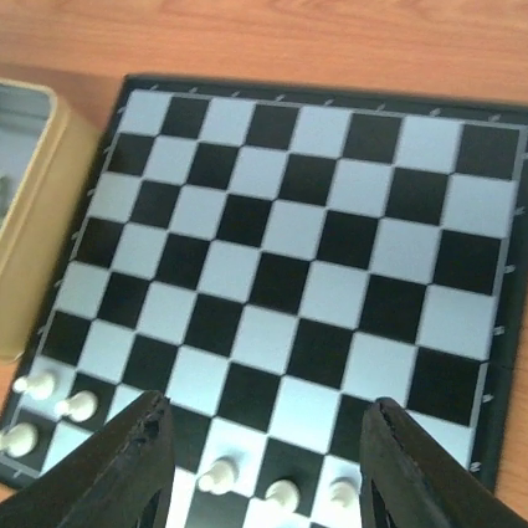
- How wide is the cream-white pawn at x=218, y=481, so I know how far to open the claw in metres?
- 0.019 meters
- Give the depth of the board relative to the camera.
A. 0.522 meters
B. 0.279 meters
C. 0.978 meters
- B. 0.279 meters
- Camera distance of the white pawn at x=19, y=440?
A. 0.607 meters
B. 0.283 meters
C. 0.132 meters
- B. 0.283 meters
